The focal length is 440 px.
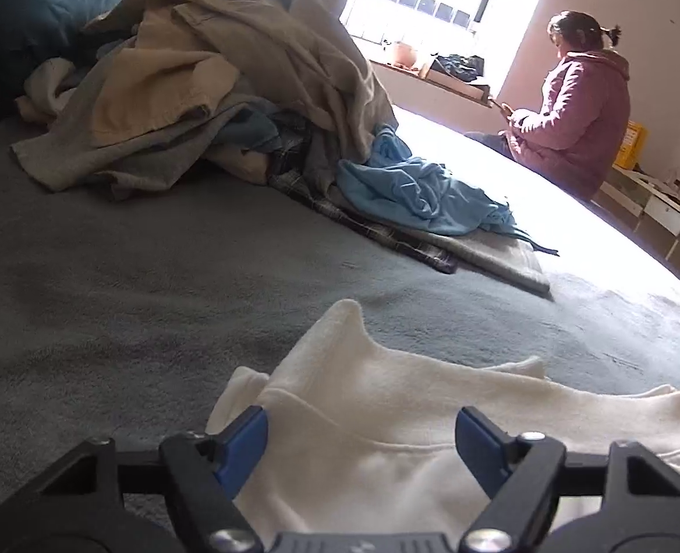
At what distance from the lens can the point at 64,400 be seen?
158 mm

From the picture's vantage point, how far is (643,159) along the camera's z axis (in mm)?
2090

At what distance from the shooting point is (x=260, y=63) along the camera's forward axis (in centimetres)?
43.1

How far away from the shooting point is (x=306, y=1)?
0.461m

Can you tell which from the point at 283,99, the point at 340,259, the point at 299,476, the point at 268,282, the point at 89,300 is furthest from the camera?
the point at 283,99

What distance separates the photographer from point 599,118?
3.918 feet

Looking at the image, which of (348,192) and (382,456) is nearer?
(382,456)

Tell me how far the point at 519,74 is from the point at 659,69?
3.196 ft

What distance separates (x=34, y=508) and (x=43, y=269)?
0.222 metres

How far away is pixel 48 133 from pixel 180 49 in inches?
6.68

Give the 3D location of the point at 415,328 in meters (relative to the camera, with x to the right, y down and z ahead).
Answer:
(0.052, 0.036, 0.298)

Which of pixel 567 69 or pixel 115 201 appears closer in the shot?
pixel 115 201

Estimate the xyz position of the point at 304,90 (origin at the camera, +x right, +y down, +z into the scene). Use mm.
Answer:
(-41, -205, 447)

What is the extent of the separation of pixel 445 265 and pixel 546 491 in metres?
0.355

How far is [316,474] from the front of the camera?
0.155 metres

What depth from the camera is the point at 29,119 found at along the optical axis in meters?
0.419

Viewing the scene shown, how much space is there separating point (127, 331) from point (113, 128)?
237 millimetres

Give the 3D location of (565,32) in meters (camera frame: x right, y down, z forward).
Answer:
(0.790, -0.899, 1.227)

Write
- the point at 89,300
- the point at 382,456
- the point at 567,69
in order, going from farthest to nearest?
the point at 567,69
the point at 89,300
the point at 382,456

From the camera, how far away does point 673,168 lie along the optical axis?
2050 millimetres

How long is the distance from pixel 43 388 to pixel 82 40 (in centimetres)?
53.0

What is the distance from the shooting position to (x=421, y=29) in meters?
2.583
